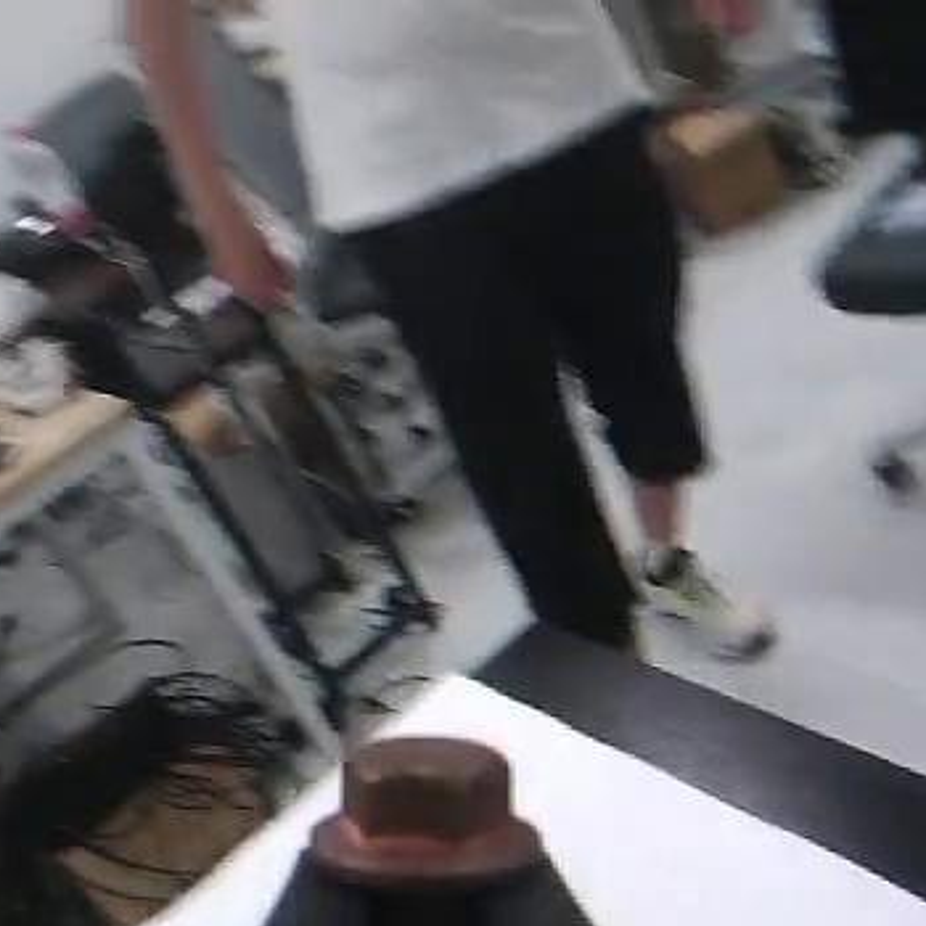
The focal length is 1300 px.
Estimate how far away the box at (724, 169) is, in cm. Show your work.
Actual size ≈ 29.0 cm
Edges: (695, 112), (750, 221)
Size in the image = sqrt((750 - 695)^2 + (221 - 112)^2) = 122 px
Distance from the camera = focal length * actual size / size in the image = 1300 * 29.0 / 122 = 309.0 cm
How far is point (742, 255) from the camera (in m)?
3.125
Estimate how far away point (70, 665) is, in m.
2.873
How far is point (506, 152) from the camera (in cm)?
138.5
